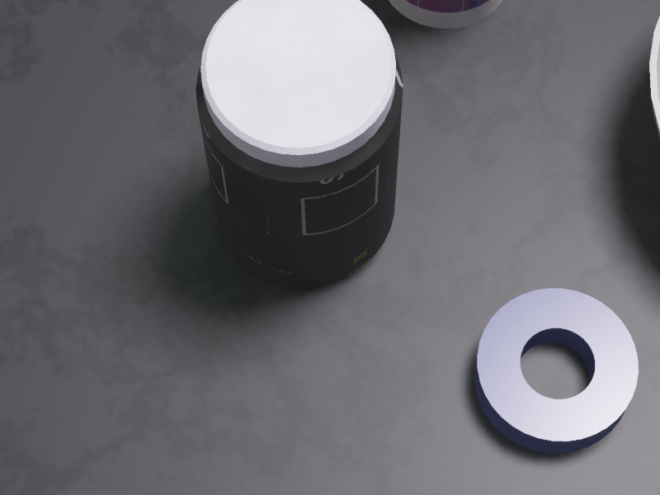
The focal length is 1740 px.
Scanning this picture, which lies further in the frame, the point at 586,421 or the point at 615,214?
the point at 615,214

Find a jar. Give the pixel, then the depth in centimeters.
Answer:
(301, 135), 65.3 centimeters

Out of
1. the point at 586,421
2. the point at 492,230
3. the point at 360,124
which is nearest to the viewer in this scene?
the point at 360,124

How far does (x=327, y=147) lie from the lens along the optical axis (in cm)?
65.2

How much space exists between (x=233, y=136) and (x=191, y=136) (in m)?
0.149

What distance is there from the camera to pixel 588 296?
2.473 feet

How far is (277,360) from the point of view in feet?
2.506

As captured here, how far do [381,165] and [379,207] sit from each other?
1.68 inches

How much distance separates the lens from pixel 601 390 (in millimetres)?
738

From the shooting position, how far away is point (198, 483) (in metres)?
0.743

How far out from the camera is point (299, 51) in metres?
0.666

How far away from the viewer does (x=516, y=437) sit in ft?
2.438

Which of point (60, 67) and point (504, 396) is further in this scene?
point (60, 67)

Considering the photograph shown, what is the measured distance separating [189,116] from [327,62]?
0.158m

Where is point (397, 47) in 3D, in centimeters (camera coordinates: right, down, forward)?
(3.2, -9.4, 82.2)

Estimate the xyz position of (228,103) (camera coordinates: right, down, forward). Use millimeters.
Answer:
(-38, -54, 658)

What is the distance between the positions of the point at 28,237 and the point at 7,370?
6.3cm

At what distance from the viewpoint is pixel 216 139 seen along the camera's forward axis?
2.208ft
